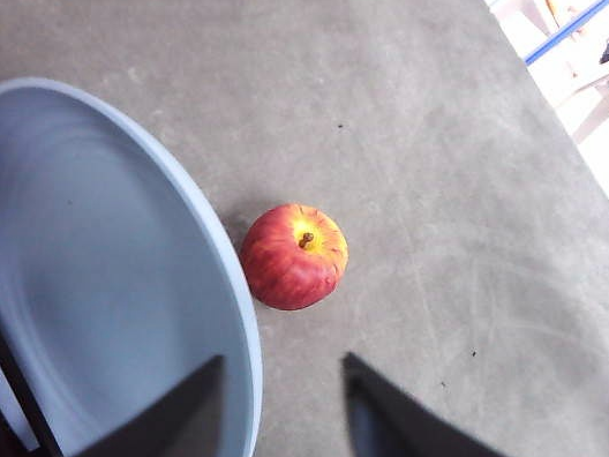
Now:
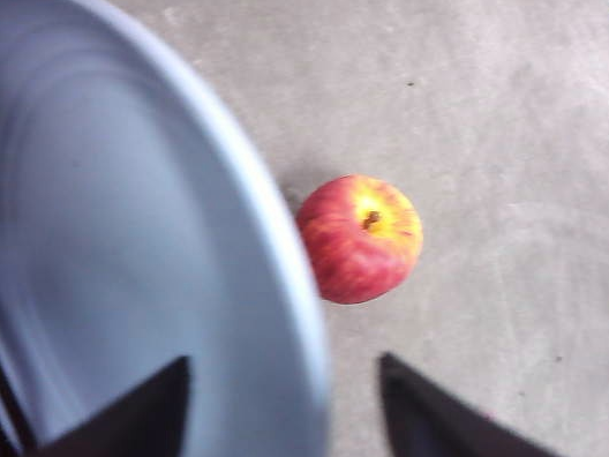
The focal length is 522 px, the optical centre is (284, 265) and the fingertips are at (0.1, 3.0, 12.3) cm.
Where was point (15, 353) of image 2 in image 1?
[14, 355]
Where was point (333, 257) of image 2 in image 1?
[276, 271]
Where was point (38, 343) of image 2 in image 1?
[35, 346]
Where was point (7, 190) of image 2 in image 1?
[10, 224]
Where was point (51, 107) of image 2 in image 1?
[46, 162]
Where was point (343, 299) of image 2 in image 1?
[285, 306]
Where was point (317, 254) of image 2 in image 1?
[262, 269]
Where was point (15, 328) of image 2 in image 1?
[14, 335]
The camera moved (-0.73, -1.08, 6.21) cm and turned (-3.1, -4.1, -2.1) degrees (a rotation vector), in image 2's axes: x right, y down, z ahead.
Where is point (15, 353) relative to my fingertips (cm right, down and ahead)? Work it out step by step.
Match in image 1: (14, 355)
Lens distortion: small
Without the rotation = (14, 355) rotated by (3.1, 4.1, 2.1) degrees = (59, 315)
Parallax in x = 59 - 15 = 44 px
Pixels from centre = 59 - 284 = -225 px
Depth = (focal length · move right - pixels from centre · move ahead) / parallax = (522 · (-0.73) - (-225) · 6.21) / 44 = (-381.06 - (-1397.25)) / 44 = 1016.19 / 44 = 23.1 cm
Right of the camera ≈ -11.7 cm
Down from the camera ≈ 3.9 cm
Offset = (right, down, depth) - fingertips = (-11.7, 3.9, 23.1) - (0.1, 3.0, 12.3) = (-11.8, 0.9, 10.8) cm
Between the fingers? no
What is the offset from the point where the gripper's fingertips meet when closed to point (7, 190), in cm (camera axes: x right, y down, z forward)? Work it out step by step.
Match in image 1: (10, 224)
Lens distortion: small
Without the rotation = (10, 224) rotated by (3.1, 4.1, 2.1) degrees = (57, 188)
Parallax in x = 57 - 7 = 50 px
Pixels from centre = 57 - 284 = -227 px
Depth = (focal length · move right - pixels from centre · move ahead) / parallax = (522 · (-0.73) - (-227) · 6.21) / 50 = (-381.06 - (-1409.67)) / 50 = 1028.61 / 50 = 20.6 cm
Right of the camera = (x - centre x) · depth / focal length = (7 - 284) · 20.6 / 522 = -10.9 cm
Down from the camera = (y - centre y) · depth / focal length = (190 - 265) · 20.6 / 522 = -3.0 cm
Offset = (right, down, depth) - fingertips = (-10.9, -3.0, 20.6) - (0.1, 3.0, 12.3) = (-11.0, -6.0, 8.3) cm
Between the fingers? no
